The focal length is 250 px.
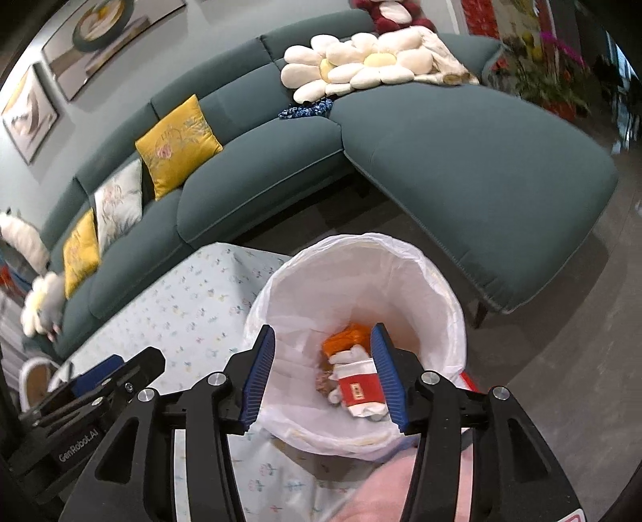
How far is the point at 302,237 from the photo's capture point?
108.3 cm

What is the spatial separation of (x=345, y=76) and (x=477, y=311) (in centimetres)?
113.1

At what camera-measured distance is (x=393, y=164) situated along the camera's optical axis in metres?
0.559

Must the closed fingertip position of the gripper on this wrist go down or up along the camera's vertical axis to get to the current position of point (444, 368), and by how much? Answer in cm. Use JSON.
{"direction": "down", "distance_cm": 5.5}

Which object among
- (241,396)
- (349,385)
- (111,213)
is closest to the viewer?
(241,396)

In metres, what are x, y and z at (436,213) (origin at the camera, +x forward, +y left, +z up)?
(0.461, -0.231, 0.117)

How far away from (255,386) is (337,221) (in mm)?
1019

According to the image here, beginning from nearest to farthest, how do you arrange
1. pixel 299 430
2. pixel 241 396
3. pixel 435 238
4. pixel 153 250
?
pixel 241 396 → pixel 299 430 → pixel 435 238 → pixel 153 250

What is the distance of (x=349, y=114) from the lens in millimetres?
777

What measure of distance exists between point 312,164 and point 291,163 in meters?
0.075

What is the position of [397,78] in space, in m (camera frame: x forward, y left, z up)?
(0.794, -0.318, 0.820)

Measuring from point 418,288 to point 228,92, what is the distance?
4.423 ft

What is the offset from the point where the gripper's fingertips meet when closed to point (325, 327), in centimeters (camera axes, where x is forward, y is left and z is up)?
(29.9, -0.3, -6.2)

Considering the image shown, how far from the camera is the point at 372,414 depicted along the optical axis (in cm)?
31.1

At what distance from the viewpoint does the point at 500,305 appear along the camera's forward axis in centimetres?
35.5

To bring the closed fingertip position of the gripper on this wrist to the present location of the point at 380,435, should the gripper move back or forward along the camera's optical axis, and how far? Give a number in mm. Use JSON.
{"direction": "forward", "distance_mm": 54}

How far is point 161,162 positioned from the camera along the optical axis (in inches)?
37.08

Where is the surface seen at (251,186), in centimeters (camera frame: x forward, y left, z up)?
(80.2, 24.4, 29.1)

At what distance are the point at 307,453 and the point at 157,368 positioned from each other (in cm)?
22.5

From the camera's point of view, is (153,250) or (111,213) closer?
(153,250)

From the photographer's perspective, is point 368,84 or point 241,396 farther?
point 368,84

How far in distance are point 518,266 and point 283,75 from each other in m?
1.293

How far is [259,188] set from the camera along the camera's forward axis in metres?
0.811

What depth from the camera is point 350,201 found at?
1111 mm

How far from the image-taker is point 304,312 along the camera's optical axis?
38.0 centimetres

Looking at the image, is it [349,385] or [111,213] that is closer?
[349,385]

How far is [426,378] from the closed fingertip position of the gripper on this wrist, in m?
0.063
